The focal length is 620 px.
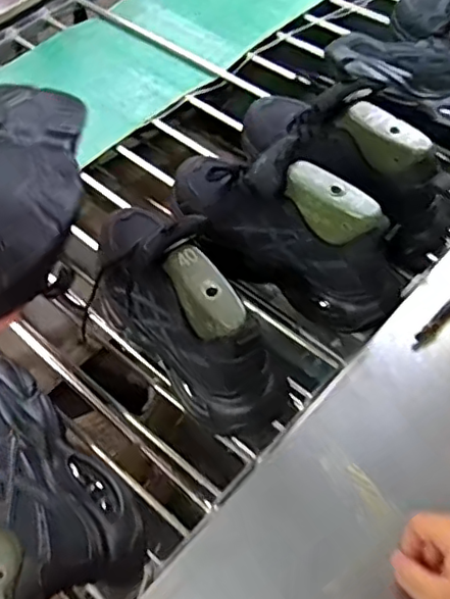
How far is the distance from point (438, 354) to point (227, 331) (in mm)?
235

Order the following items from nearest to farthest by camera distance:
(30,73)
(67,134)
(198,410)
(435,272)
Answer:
(67,134), (198,410), (435,272), (30,73)

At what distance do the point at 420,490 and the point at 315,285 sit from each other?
9.12 inches

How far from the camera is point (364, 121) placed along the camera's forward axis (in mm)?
678

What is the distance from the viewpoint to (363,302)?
0.668 metres

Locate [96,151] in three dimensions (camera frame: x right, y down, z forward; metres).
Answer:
(-0.187, -0.215, 0.897)

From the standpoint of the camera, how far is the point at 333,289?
0.663m

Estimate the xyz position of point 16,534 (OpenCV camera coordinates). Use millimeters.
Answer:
(-173, 196, 505)

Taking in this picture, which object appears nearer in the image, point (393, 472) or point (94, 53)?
point (393, 472)

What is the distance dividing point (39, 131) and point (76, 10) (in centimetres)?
72.6

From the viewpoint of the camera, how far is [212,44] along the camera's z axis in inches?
42.28

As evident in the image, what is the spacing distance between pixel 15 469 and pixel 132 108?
0.610 metres

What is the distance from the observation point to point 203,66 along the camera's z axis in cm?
100.9

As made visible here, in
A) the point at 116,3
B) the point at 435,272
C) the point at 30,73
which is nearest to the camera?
the point at 435,272

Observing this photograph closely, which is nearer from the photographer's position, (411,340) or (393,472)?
(393,472)

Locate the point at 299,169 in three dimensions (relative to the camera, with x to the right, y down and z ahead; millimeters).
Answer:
(76, -132, 638)

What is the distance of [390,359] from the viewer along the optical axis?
24.21 inches

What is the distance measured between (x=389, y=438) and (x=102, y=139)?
59.3cm

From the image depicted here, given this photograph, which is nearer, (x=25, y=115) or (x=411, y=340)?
(x=25, y=115)

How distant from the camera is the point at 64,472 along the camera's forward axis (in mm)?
547

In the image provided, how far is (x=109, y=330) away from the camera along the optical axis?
27.92 inches

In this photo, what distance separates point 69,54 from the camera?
1067 millimetres

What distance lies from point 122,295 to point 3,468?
0.716 feet
